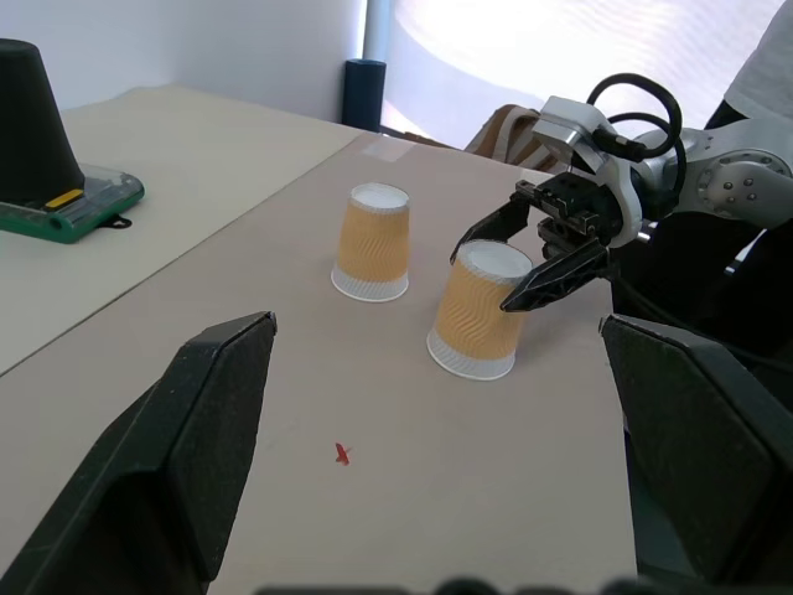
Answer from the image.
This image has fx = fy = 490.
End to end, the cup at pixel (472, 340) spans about 10.0 centimeters.
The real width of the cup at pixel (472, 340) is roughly 5.9 centimeters.
